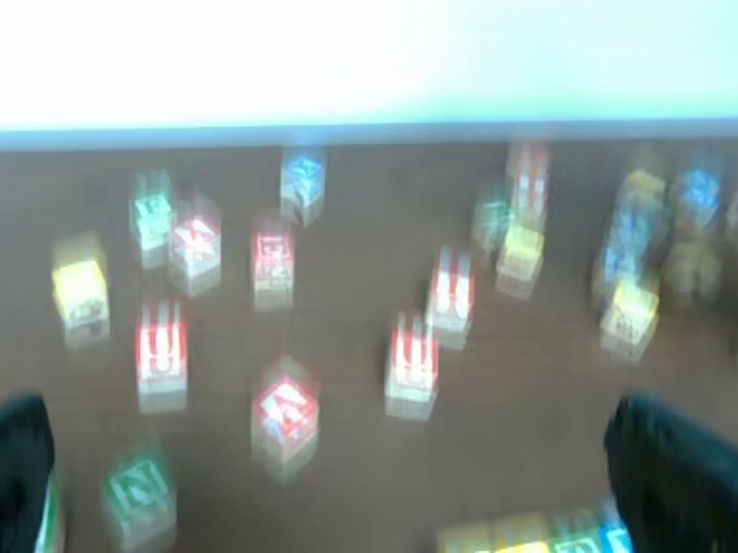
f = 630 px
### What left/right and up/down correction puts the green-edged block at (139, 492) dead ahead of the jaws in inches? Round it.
left: 4 and down: 8

